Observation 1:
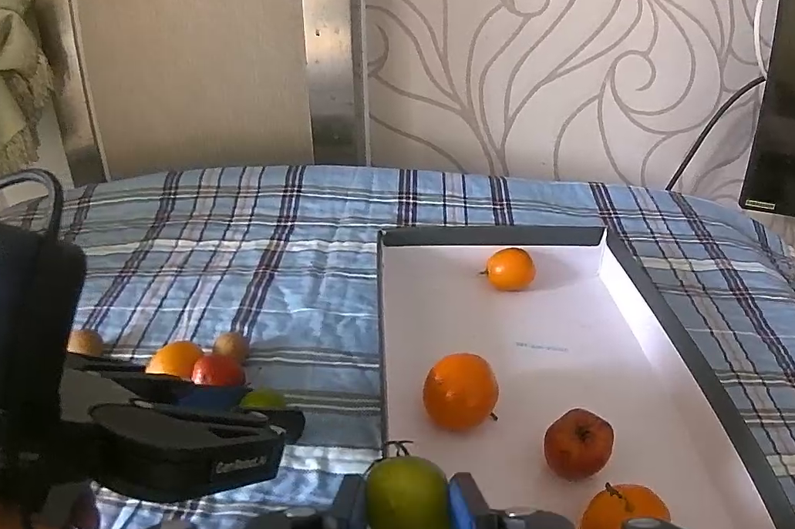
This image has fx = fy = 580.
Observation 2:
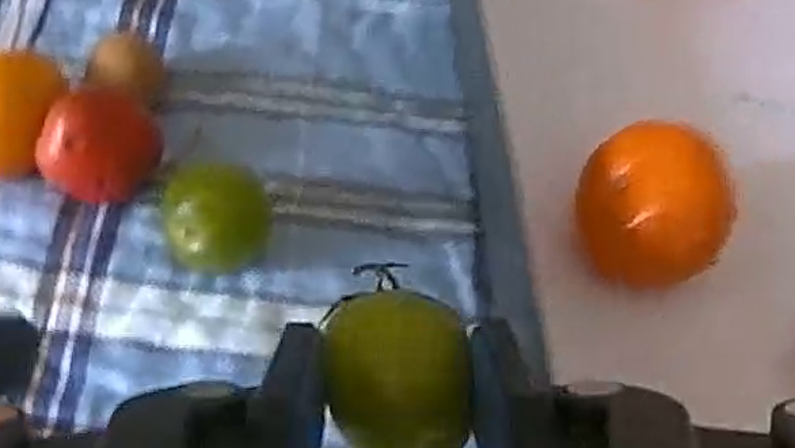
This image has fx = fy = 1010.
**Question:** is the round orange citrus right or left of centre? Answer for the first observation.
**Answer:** left

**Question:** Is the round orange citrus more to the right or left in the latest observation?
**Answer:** right

